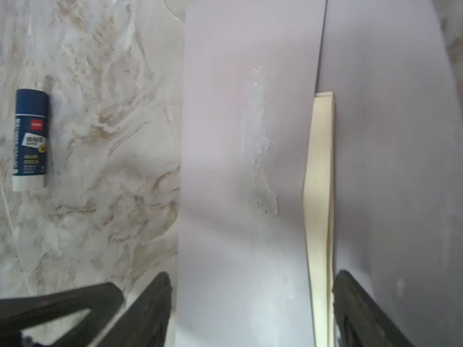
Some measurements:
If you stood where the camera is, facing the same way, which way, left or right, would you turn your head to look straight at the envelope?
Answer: right
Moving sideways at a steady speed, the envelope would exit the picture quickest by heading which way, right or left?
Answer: right
